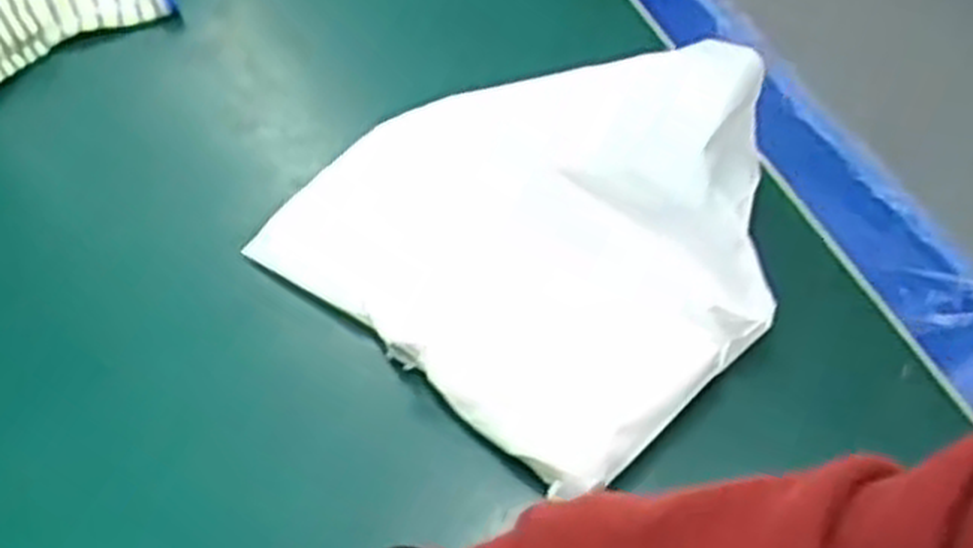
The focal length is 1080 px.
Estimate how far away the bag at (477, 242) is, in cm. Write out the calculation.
Endpoints: (420, 372), (750, 49)
Real size ≈ 17.8 cm
Size in the image = √((750 − 420)² + (372 − 49)²) = 462 px
Depth = focal length × real size / size in the image = 1080 × 17.8 / 462 = 41.6 cm
